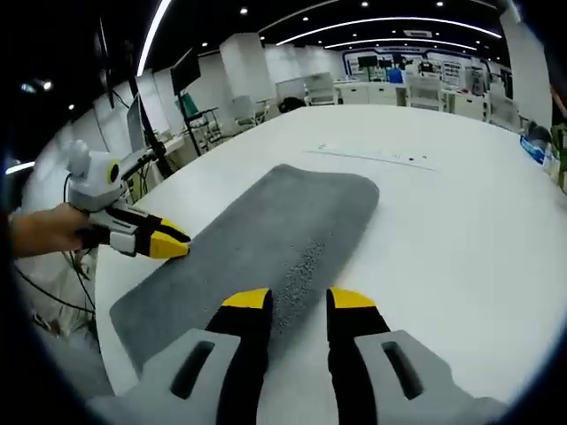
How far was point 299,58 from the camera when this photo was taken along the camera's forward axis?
15.744ft

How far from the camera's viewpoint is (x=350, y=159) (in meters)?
0.336

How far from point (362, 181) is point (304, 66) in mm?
6688

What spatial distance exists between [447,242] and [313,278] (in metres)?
0.150

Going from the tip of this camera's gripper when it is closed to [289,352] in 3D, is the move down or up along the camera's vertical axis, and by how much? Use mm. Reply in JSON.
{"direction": "down", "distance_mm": 59}

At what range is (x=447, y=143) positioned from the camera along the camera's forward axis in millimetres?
315

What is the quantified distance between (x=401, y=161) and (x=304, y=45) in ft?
23.231

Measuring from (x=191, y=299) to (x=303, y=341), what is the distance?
109 millimetres

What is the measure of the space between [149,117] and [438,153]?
5.017 metres

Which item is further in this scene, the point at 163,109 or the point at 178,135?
the point at 163,109

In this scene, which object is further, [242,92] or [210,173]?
[242,92]

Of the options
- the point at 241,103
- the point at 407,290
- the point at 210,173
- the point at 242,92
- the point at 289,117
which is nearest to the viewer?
the point at 407,290

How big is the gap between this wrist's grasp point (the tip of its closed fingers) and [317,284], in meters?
0.023

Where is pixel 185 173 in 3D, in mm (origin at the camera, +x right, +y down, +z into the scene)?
(-356, -110, 543)

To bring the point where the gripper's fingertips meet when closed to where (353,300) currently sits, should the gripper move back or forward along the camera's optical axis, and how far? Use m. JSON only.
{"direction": "back", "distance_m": 0.043}

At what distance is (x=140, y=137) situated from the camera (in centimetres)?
50.1

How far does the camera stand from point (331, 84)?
2.250m

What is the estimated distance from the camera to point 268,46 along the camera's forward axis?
402.1 cm

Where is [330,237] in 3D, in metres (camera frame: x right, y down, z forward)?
(0.035, 0.030, 0.172)

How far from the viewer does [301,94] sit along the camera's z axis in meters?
2.455

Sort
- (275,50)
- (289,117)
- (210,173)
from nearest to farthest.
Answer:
1. (210,173)
2. (289,117)
3. (275,50)

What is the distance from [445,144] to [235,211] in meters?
0.462

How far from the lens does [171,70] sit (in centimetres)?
131.0

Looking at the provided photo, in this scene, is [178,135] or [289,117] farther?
[178,135]

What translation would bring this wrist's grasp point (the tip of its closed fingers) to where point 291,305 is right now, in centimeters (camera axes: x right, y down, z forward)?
(-1.2, 2.3, 0.6)

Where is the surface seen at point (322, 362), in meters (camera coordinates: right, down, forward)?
(0.022, 0.116, 0.102)

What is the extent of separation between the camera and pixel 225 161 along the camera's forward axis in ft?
1.651
